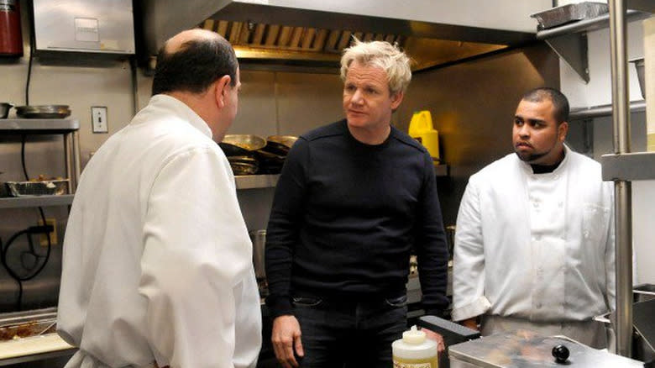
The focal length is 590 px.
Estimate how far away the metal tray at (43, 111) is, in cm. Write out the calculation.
Edge pixels: (15, 112), (71, 111)
Real size ≈ 21.8 cm
Apparent size = √((71 − 15)² + (112 − 111)²) = 56 px
Depth = focal length × real size / apparent size = 590 × 21.8 / 56 = 229.7 cm
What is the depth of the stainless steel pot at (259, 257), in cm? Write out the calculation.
Edge pixels: (258, 229), (258, 279)
Real size ≈ 22.5 cm
Apparent size = 279 − 229 = 50 px
Depth = focal length × real size / apparent size = 590 × 22.5 / 50 = 265.5 cm
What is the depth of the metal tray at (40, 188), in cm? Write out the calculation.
Edge pixels: (8, 189), (68, 186)
Real size ≈ 23.4 cm
Apparent size = √((68 − 8)² + (189 − 186)²) = 60 px
Depth = focal length × real size / apparent size = 590 × 23.4 / 60 = 230.1 cm
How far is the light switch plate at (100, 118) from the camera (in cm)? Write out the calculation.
Edge pixels: (99, 106), (100, 133)
Real size ≈ 13.0 cm
Apparent size = √((100 − 99)² + (133 − 106)²) = 27 px
Depth = focal length × real size / apparent size = 590 × 13.0 / 27 = 284.1 cm
